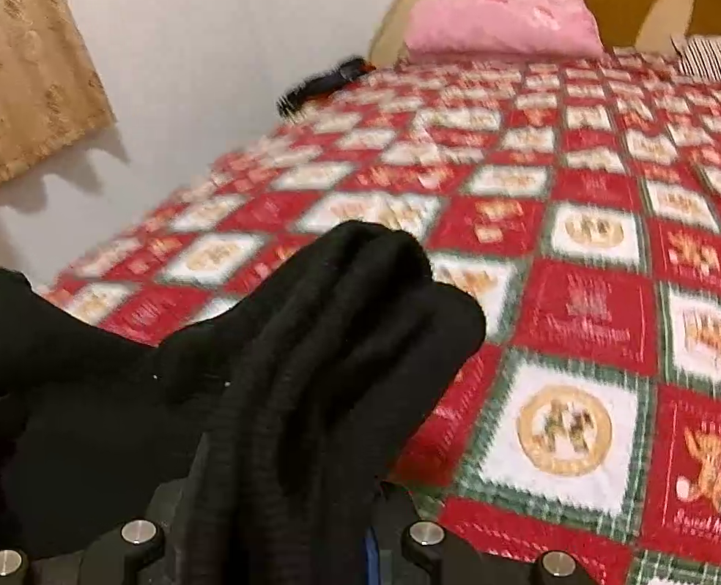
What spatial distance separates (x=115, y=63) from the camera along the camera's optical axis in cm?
121.4

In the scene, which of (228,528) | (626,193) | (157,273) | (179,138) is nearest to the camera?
(228,528)

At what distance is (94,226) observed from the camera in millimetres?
1256

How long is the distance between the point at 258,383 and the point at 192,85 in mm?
1736

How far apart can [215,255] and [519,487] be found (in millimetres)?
351

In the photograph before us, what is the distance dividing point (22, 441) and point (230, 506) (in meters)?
0.150

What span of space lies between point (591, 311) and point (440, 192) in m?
0.223

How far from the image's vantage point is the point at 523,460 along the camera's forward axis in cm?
19.4

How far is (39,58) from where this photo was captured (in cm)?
91.8

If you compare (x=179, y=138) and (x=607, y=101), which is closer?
(x=607, y=101)

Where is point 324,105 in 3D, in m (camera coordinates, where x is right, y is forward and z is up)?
(-0.070, 1.005, 0.446)

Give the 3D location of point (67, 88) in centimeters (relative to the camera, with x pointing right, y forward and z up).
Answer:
(-82.1, 102.1, 63.2)

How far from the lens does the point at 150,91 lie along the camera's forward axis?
136.1 cm

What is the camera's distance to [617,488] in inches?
6.64

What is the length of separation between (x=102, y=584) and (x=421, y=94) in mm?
962

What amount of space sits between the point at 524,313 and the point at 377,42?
166.2 cm

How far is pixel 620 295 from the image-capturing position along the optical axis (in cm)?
26.5

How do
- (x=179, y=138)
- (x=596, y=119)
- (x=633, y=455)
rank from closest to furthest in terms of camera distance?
(x=633, y=455), (x=596, y=119), (x=179, y=138)

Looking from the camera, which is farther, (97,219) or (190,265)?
(97,219)

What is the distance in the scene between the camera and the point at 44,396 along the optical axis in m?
0.173

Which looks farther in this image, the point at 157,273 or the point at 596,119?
the point at 596,119

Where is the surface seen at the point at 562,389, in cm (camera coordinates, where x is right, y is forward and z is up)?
(11.0, 22.1, -4.9)

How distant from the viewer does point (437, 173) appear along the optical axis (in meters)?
0.491
